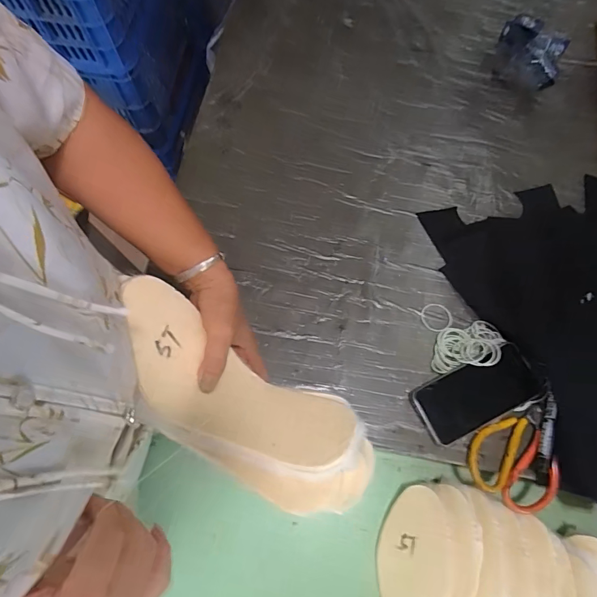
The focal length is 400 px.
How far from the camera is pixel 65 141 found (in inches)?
13.47

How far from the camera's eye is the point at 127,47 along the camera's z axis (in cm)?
93.7

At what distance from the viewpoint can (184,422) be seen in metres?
0.357

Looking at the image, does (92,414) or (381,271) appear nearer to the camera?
(92,414)

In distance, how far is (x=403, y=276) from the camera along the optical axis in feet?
1.908

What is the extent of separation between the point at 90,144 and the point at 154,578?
1.122ft

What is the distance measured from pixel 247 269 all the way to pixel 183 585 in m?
0.405

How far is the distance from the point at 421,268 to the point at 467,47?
0.444 m

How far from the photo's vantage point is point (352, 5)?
771 millimetres

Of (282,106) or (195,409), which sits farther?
(282,106)

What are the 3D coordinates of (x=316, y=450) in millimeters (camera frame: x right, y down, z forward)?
(14, 117, 312)

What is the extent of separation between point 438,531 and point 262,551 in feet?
0.712

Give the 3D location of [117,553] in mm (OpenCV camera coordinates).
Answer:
(-111, 157, 248)

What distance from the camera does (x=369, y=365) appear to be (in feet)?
1.764

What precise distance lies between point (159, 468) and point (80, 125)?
1.362ft

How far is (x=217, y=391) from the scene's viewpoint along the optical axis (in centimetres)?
38.1

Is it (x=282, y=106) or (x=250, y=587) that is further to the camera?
(x=282, y=106)

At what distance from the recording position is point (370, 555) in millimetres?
500

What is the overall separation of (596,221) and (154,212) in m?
0.630

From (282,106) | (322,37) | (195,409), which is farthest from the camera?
(322,37)

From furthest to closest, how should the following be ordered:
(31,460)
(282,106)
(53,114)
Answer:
1. (282,106)
2. (53,114)
3. (31,460)

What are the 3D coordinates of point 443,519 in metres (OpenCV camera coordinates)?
(0.168, 0.256, 0.467)

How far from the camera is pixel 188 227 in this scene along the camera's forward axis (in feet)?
1.307
